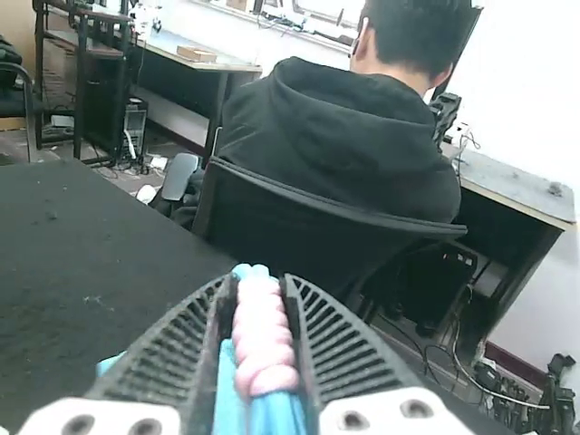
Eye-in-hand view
| point (x=85, y=85) vs point (x=519, y=73) farther | point (x=85, y=85) |
| point (x=33, y=219) z-depth | 0.56 meters |
| point (x=129, y=104) depth | 2.45 meters |
| point (x=232, y=29) distance from lens | 2.51 meters |
| point (x=551, y=379) to point (x=282, y=301) depth separation | 1.50 meters |
